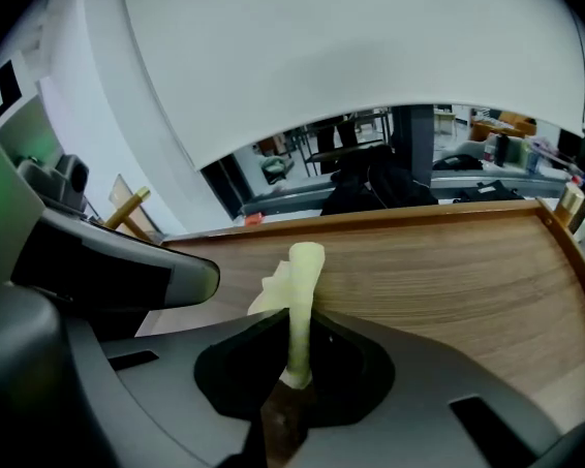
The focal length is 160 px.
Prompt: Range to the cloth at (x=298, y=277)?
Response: Approximately 10.5 centimeters.

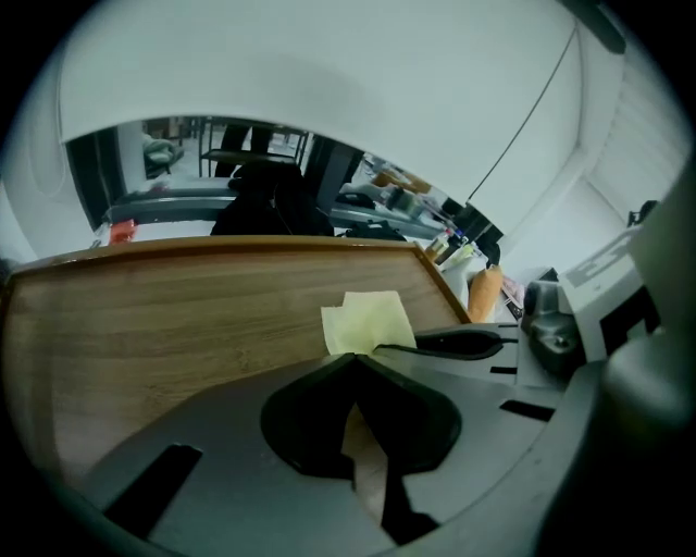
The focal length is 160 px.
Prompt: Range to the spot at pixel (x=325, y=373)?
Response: Approximately 7.3 centimeters.

